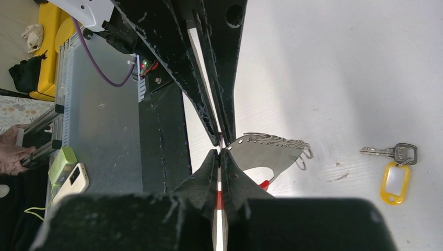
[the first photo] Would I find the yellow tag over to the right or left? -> Right
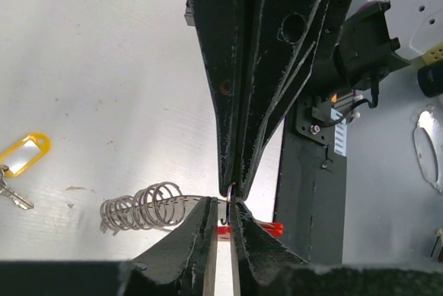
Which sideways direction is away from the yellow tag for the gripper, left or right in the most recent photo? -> Right
